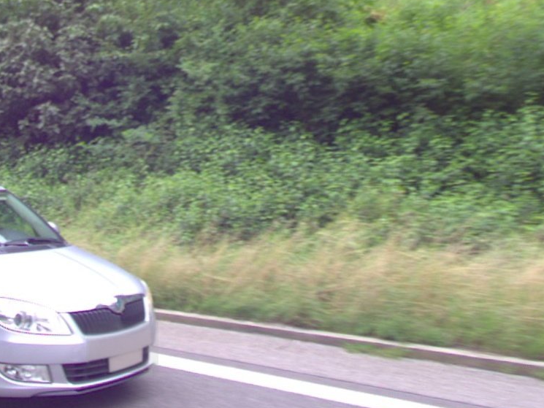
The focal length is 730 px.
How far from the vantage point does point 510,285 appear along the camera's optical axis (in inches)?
270

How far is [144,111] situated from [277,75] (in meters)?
2.97

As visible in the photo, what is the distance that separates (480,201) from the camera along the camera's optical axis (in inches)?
369

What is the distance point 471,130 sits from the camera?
10.6 meters

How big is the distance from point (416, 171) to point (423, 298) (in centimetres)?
374

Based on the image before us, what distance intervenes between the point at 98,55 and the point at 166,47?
1.35m

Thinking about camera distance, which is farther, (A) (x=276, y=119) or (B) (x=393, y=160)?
(A) (x=276, y=119)

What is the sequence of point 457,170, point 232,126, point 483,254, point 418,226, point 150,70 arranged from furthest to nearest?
point 150,70 → point 232,126 → point 457,170 → point 418,226 → point 483,254

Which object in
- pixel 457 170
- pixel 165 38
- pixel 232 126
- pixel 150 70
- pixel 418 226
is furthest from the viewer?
pixel 165 38

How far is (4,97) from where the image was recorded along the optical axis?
13.6m

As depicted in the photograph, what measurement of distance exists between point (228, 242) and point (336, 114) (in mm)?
2887

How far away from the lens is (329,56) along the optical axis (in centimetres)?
1110

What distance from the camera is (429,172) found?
1027 centimetres

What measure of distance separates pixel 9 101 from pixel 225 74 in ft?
14.0

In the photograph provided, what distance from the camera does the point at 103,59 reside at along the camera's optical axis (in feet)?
43.8

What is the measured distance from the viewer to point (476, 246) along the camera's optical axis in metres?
8.58

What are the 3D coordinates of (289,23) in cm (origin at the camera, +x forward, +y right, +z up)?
(1191, 25, 279)

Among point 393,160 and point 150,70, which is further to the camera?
point 150,70

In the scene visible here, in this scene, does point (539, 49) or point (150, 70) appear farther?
point (150, 70)

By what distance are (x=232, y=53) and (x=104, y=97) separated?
98.0 inches

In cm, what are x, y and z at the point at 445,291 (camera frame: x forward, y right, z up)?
(705, 147, -75)

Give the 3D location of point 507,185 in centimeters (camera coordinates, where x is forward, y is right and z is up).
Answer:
(978, 274, 24)

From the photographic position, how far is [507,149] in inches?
397
